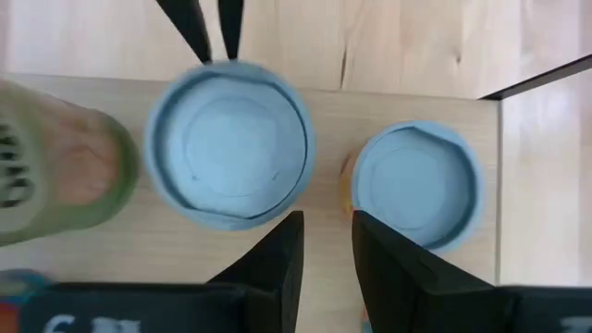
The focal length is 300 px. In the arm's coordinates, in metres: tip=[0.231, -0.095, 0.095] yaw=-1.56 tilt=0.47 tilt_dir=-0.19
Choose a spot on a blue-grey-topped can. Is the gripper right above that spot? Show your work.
Blue-grey-topped can: at (228, 147)
Going straight down, the gripper lands at: (299, 212)
Offset right in the image ≈ -0.037 m
Offset up in the image ≈ 0.029 m
Image right, in the arm's axes = (cos(yaw), sin(yaw)) = (cos(-1.56), sin(-1.56)) = (0.011, -1.000)
Image up, in the arm's axes = (-sin(yaw), cos(yaw)) = (1.000, 0.011)
Move = offset right × image right + offset up × image up = -0.037 × (0.011, -1.000) + 0.029 × (1.000, 0.011) = (0.029, 0.037) m
Goal = tip + move = (0.231, -0.095) + (0.029, 0.037) = (0.260, -0.058) m
Distance to move = √(0.029² + 0.037²) = 0.047 m
Lined up (within 0.02 m)? 0.047 ≥ 0.02, so no
